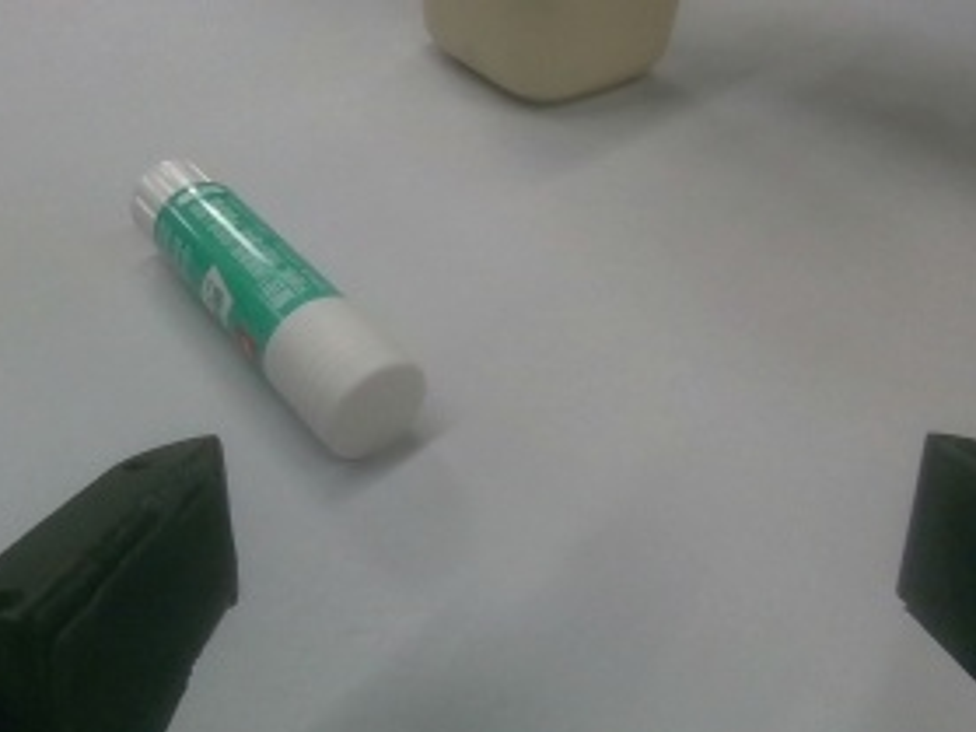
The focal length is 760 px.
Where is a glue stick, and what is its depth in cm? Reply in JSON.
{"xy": [341, 373], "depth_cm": 15.5}
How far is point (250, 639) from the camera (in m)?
0.140
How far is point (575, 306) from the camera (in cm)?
21.1
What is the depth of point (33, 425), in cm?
16.8
